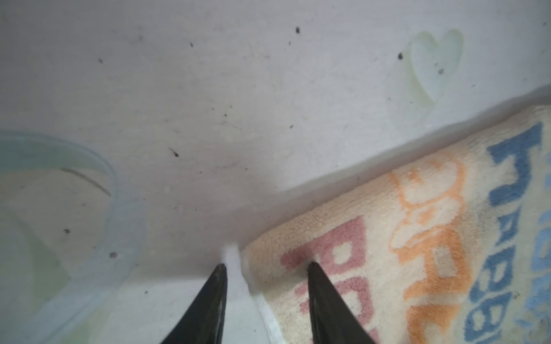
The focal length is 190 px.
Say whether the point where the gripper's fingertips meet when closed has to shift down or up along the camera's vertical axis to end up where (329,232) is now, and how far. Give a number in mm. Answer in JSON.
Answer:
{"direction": "up", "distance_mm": 21}

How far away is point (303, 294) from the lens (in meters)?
0.10

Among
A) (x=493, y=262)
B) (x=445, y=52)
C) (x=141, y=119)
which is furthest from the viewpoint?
(x=493, y=262)

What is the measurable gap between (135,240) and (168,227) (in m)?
0.01

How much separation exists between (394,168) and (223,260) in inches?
4.06

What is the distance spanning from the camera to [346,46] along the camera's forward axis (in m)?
0.09

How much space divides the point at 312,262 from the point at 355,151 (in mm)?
57

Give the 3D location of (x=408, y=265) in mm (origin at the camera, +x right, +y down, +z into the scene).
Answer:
(81, 54, 112)

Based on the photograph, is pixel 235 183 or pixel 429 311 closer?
pixel 235 183

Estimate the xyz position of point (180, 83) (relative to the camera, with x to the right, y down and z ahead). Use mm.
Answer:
(-35, -31, 77)

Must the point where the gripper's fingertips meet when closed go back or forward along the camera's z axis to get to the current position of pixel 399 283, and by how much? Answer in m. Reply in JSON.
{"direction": "forward", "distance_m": 0.020}

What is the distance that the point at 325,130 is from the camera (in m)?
0.10

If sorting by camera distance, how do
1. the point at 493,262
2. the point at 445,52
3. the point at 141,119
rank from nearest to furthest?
the point at 141,119 → the point at 445,52 → the point at 493,262

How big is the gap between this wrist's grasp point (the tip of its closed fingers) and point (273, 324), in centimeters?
2.7

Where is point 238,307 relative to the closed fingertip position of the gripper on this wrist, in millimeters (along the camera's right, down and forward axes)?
(-15, 21, 11)

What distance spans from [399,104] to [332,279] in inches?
3.62

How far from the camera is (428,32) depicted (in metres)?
0.10

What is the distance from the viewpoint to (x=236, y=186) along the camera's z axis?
9.1 centimetres

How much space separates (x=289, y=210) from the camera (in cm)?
10.0

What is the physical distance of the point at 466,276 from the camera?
115 mm

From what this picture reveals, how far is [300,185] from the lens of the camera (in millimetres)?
98

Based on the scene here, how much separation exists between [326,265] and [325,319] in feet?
0.09

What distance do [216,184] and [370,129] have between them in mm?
82

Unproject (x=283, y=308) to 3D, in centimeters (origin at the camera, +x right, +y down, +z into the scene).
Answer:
(0.7, 6.8, 9.8)

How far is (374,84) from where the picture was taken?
95 mm

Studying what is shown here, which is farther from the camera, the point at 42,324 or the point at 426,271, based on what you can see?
the point at 426,271

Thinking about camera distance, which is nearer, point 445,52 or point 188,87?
point 188,87
